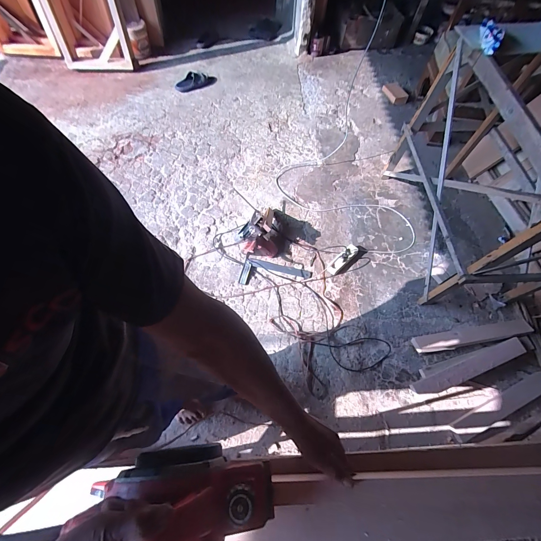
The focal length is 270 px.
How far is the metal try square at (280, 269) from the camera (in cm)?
143.5
